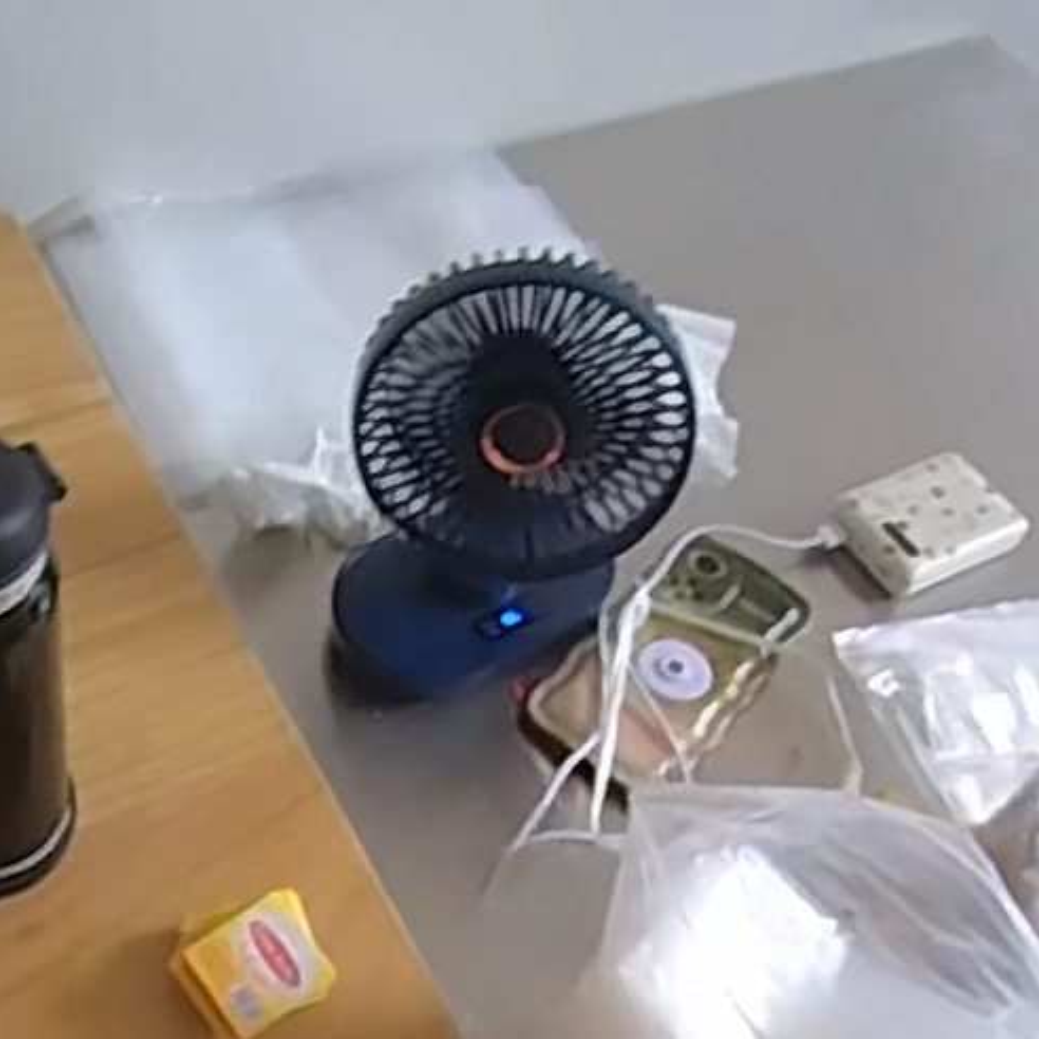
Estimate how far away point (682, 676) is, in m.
0.75
